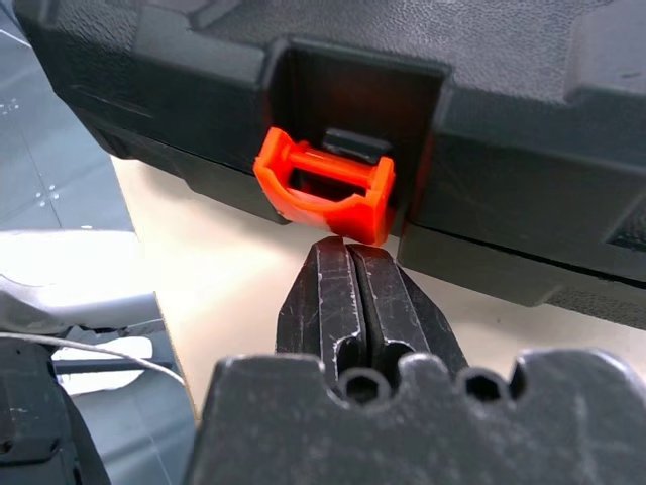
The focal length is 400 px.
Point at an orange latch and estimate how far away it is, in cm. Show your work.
Position in the image: (359, 216)
Edges: (314, 226), (333, 154)
Size in pixels = √((333 - 314)² + (226 - 154)²) = 74 px
True size ≈ 1.5 cm
Depth = focal length · true size / size in pixels = 400 · 1.5 / 74 = 8.1 cm
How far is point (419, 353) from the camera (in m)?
0.055
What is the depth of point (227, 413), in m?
0.045
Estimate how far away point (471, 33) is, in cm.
7.0
